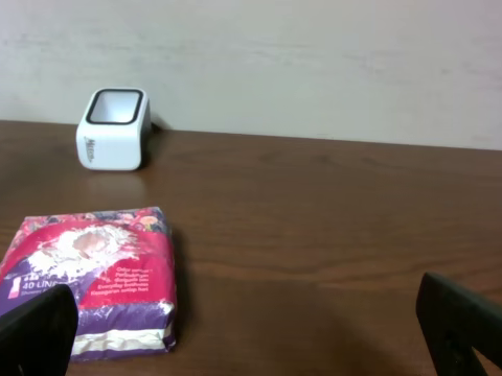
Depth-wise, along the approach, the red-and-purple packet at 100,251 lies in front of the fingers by 14 cm.
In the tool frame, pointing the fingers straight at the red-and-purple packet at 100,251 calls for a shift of 10 cm left and 8 cm down.
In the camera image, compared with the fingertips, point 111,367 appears lower.
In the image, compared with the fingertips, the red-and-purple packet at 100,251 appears higher.
